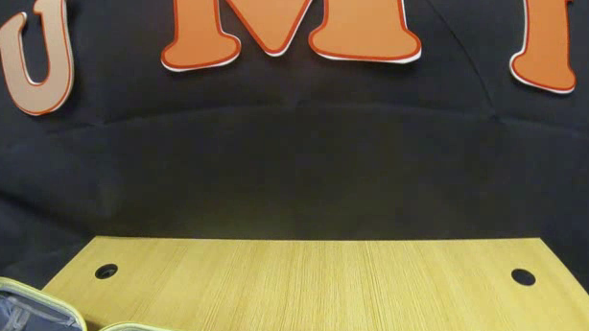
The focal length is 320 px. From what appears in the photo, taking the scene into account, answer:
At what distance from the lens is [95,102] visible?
1.646 feet

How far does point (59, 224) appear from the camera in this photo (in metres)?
0.65

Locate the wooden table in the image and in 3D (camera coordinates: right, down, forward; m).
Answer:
(338,299), at (0.072, 0.234, 0.451)

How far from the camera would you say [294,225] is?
2.024 feet

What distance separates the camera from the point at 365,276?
0.51 meters

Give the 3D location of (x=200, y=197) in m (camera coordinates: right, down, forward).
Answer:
(-0.184, 0.064, 0.600)

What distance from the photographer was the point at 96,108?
0.51 metres

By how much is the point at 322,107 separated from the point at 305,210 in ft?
0.73

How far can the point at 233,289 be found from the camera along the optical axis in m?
0.48

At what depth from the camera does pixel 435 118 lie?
1.621ft

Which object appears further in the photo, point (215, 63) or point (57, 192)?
point (57, 192)

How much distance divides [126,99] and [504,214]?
773mm

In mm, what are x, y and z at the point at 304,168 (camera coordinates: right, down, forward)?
(18, 5, 559)

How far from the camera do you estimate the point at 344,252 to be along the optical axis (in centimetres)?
57.8

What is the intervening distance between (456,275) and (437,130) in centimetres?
29.2

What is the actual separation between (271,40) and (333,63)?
0.10 m

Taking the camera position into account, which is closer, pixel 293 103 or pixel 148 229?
pixel 293 103
